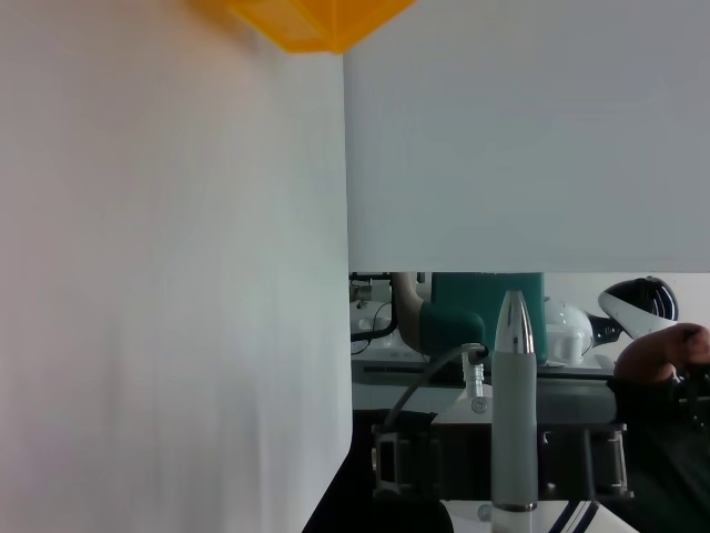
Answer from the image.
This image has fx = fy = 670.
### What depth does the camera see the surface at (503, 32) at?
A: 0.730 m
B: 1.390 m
A

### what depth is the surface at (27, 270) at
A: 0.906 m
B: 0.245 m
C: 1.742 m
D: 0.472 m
B

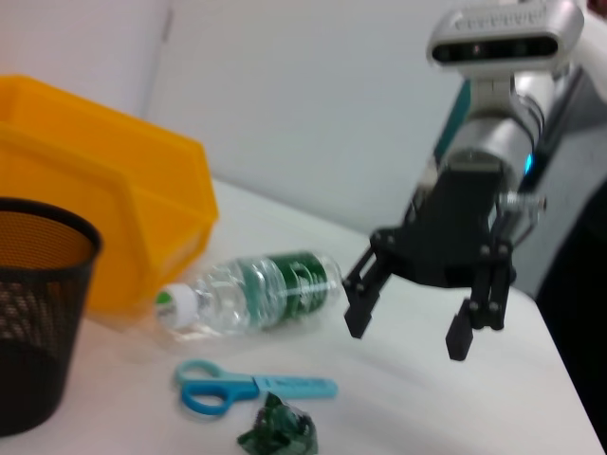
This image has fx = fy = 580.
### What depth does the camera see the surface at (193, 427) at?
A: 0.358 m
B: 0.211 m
A

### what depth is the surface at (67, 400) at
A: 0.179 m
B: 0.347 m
B

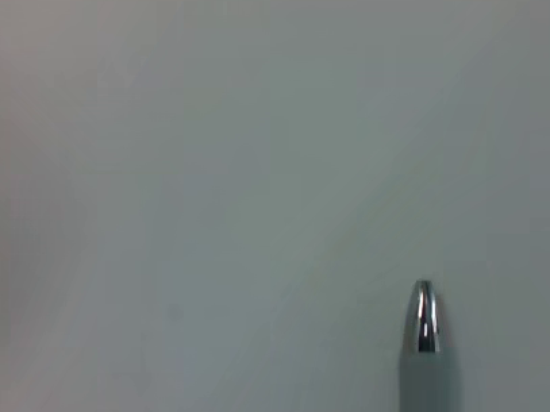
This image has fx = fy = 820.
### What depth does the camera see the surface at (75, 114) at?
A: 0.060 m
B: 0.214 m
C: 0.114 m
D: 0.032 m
B

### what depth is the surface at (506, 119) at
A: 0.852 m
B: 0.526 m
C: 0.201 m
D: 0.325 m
C

